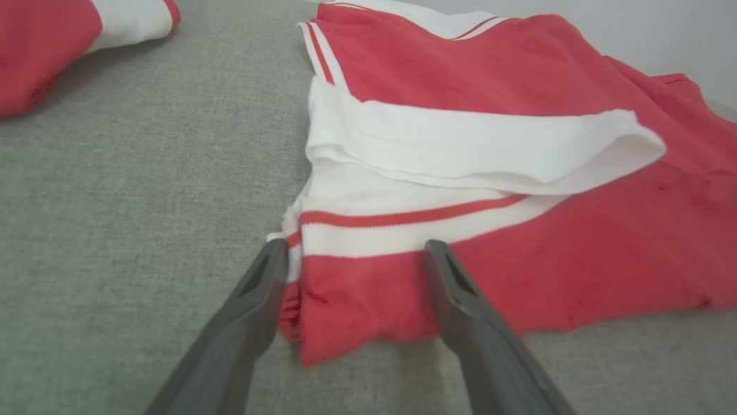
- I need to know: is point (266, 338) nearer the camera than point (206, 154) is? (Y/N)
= Y
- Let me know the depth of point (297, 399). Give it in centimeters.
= 8.4
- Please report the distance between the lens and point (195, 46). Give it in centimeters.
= 17.6
